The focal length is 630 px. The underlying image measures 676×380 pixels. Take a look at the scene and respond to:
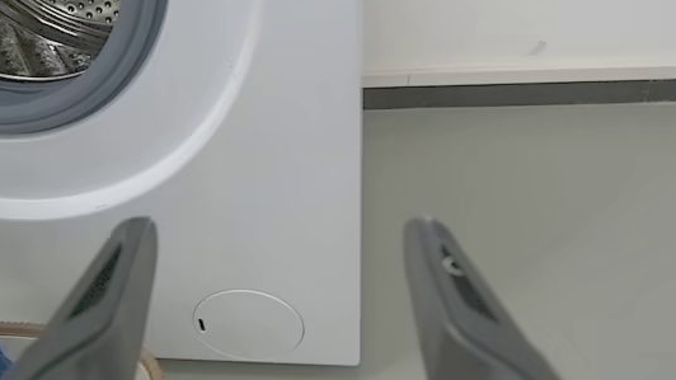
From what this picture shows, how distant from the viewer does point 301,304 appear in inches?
23.89

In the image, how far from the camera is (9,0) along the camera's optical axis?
32.01 inches

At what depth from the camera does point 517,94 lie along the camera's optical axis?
1.127 meters

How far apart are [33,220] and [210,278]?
0.560 feet

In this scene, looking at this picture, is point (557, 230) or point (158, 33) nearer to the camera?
point (158, 33)

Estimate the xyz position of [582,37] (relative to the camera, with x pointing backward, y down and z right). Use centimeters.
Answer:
(-106.6, -24.6, 38.9)

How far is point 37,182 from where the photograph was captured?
1.773ft

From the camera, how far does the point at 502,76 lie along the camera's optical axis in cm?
110.3

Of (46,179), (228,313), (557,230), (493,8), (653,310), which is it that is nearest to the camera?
(46,179)

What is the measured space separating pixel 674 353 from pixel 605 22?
0.558 metres

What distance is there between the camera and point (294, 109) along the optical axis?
47.2cm

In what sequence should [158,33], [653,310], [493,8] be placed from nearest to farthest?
[158,33], [653,310], [493,8]

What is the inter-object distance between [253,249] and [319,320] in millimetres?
112

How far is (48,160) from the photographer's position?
52.8cm

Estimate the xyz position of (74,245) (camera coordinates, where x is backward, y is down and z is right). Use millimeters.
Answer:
(-564, 52, -247)

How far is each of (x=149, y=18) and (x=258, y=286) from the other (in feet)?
0.876

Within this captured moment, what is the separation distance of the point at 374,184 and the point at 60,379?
904 mm

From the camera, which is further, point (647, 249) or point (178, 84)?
point (647, 249)

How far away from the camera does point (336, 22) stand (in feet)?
1.411

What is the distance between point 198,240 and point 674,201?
70.1 cm

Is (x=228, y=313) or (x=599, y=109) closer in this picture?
(x=228, y=313)

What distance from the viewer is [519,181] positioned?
3.196 feet

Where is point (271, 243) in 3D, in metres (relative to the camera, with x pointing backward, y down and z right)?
(-0.558, 0.047, -0.061)
